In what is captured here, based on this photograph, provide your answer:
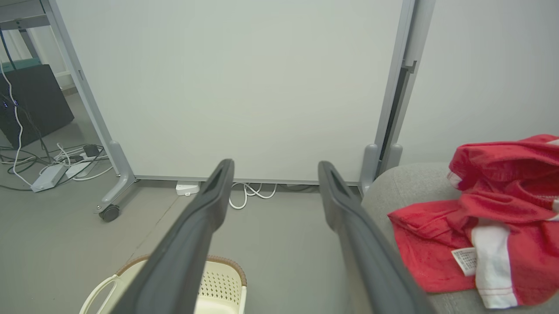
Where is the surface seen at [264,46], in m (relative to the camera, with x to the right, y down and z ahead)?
(-0.036, -0.301, 0.581)

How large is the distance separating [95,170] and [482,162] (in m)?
1.430

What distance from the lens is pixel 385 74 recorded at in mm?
589

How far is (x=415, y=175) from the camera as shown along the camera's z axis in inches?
15.43

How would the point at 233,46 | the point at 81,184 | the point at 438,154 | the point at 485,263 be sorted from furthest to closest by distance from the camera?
the point at 81,184 → the point at 438,154 → the point at 233,46 → the point at 485,263

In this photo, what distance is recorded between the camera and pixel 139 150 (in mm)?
813

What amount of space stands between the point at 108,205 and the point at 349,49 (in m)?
0.955

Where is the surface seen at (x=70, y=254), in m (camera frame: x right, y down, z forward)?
(-0.669, 0.321, 0.653)

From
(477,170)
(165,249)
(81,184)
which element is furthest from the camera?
(81,184)

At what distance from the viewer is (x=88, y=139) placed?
1.384 meters

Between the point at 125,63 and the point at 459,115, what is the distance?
40.58 inches

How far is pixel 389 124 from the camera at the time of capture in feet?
2.221

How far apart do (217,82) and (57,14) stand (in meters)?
0.510

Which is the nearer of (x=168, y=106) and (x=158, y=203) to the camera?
(x=168, y=106)

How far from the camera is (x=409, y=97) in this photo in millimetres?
615

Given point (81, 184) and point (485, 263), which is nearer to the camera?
point (485, 263)

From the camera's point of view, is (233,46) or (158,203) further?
(158,203)

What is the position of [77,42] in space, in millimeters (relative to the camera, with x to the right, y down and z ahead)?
(-613, -346, 621)

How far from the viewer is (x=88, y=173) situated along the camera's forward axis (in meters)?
1.043

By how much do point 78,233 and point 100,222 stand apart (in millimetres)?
71

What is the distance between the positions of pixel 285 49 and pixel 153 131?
546mm

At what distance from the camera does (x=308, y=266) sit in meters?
0.607

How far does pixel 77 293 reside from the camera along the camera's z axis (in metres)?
0.547
